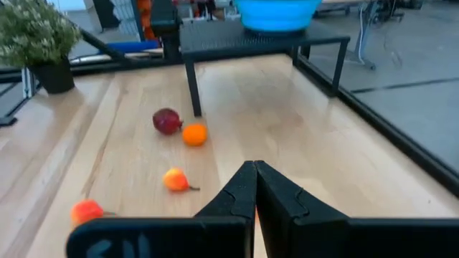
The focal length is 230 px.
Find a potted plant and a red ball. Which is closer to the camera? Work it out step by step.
Potted plant: at (39, 39), depth ~ 48.5 cm
Red ball: at (167, 120), depth ~ 41.6 cm
Depths: 41.6 < 48.5
Closer to the camera: red ball
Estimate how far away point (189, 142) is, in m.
0.401
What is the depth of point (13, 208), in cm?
31.3
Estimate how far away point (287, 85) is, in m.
0.583
